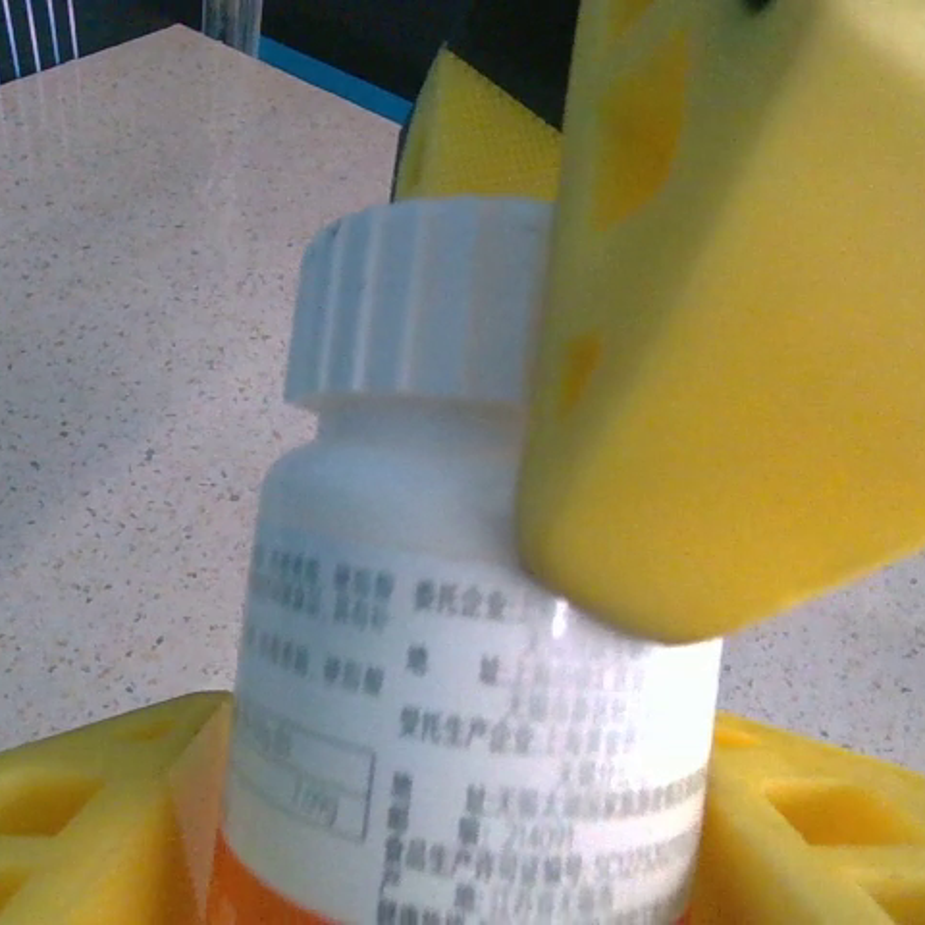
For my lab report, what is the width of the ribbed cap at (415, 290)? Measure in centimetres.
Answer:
1.5 cm
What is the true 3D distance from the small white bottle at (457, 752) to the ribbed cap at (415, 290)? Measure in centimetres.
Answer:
3.4 cm
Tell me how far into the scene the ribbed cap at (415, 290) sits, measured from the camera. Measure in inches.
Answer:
2.2 in
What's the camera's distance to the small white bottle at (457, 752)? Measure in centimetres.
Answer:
5.2 cm
